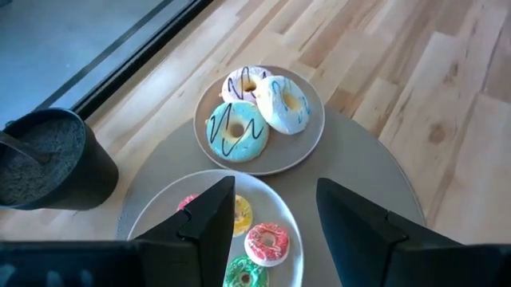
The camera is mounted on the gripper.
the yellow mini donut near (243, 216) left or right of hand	Left
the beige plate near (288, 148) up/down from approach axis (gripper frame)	Down: 7.0 cm
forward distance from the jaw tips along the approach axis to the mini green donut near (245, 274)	11.9 cm
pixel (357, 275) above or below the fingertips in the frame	Below
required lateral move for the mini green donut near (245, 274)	Left
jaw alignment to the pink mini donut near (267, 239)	Left: 0.0 cm, down: 13.7 cm
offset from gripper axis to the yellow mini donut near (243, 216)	Left: 2.7 cm, down: 12.5 cm
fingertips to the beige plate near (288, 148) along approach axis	23.7 cm
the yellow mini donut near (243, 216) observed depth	30.2 cm
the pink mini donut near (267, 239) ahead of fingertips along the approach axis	13.3 cm
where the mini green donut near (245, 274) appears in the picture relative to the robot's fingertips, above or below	Below
